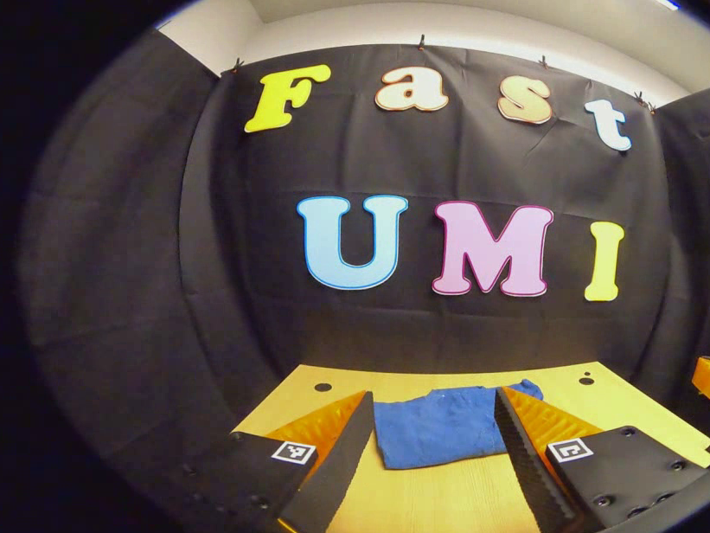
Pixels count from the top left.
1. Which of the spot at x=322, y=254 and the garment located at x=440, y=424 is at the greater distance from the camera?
the spot at x=322, y=254
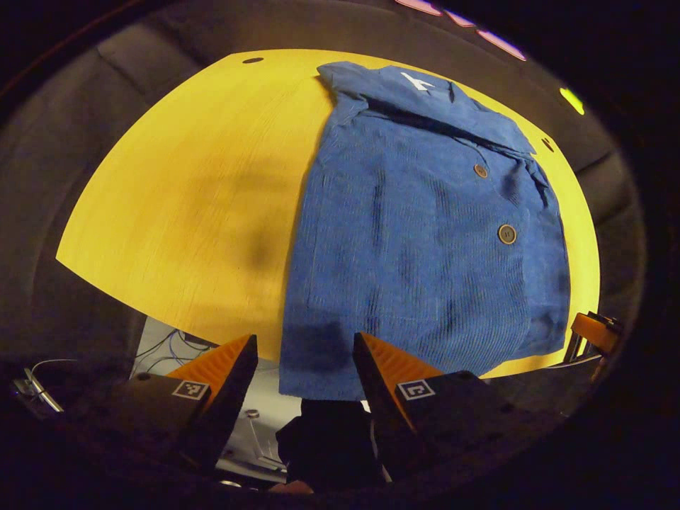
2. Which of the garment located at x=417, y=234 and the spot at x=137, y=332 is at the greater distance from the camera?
the spot at x=137, y=332
